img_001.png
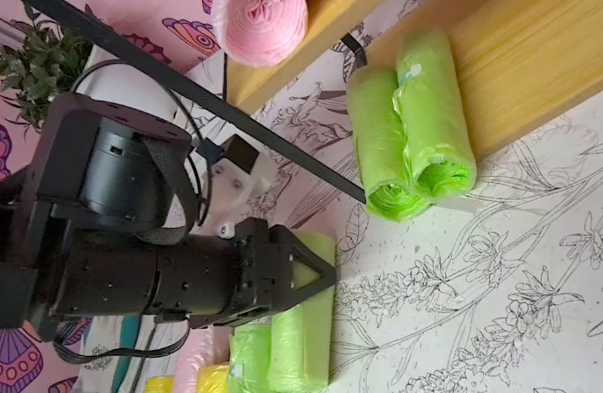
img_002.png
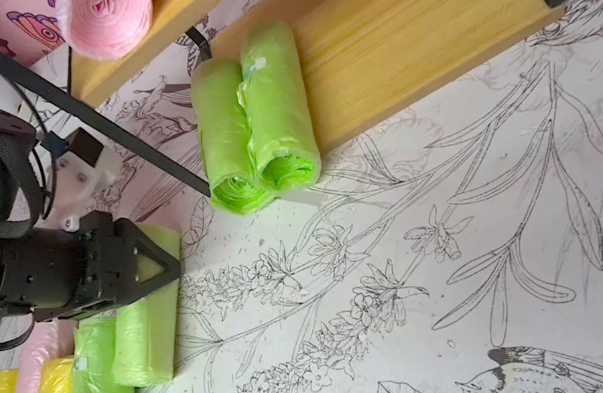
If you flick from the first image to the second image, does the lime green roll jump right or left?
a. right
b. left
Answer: b
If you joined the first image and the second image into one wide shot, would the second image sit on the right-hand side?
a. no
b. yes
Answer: b
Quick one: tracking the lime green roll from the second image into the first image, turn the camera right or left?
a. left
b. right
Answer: b
